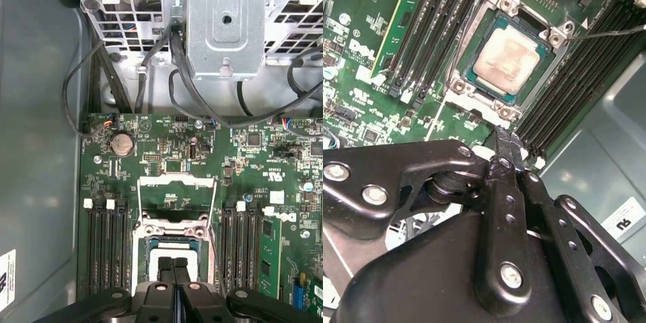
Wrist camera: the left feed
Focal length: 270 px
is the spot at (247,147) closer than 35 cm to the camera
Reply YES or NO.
YES.
